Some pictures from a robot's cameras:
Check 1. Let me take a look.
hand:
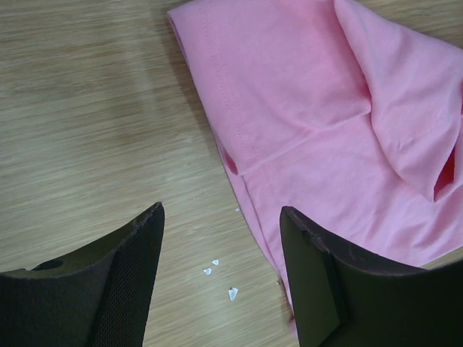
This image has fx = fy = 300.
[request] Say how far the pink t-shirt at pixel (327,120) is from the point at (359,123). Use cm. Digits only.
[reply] 4.1
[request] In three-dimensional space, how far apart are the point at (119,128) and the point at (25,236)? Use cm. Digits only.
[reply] 9.1
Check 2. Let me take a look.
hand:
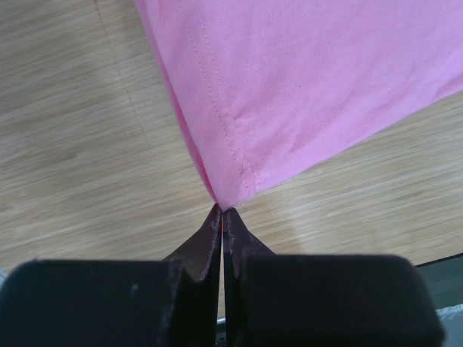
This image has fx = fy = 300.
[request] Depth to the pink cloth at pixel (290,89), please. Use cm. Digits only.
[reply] 17.7
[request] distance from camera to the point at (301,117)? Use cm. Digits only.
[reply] 18.7
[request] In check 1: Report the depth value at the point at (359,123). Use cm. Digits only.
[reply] 24.0
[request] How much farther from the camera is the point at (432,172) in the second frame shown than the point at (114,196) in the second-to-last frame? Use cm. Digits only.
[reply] 4.5
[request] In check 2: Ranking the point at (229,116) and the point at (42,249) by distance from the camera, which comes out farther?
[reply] point at (42,249)
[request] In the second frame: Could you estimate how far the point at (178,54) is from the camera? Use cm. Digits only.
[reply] 16.0
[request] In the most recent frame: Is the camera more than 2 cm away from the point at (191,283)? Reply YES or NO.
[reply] YES
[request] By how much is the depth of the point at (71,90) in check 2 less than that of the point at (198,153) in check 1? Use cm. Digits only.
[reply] 3.5
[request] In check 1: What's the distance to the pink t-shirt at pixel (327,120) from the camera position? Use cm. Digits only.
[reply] 21.7
